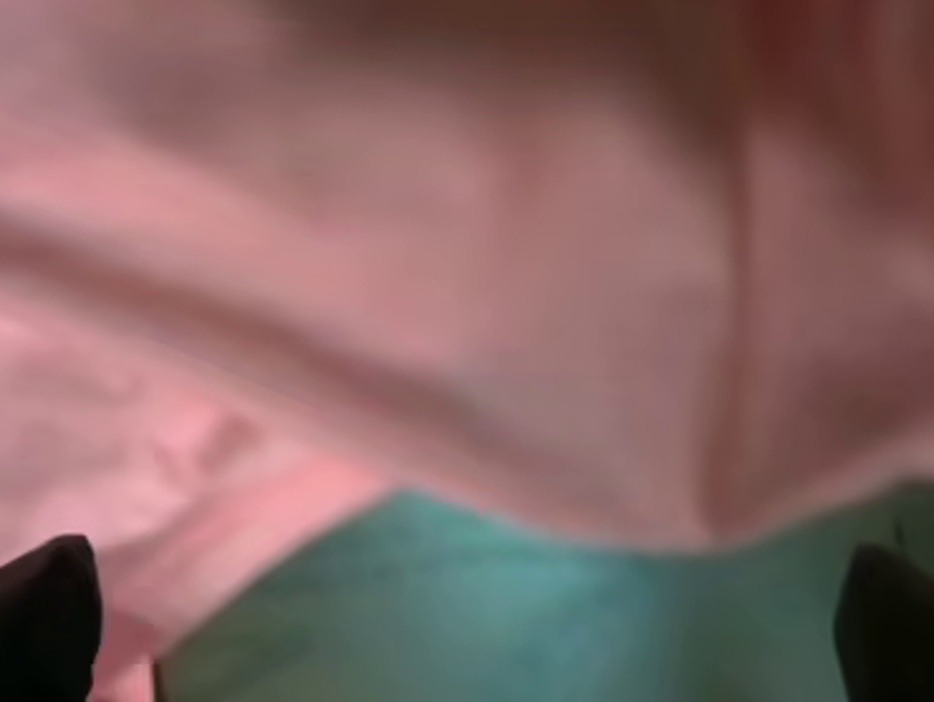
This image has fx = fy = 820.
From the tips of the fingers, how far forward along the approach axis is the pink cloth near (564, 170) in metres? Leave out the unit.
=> 0.071
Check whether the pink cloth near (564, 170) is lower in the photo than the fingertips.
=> no
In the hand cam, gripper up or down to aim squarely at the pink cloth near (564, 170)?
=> up
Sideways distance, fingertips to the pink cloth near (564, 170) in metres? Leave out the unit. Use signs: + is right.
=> 0.016
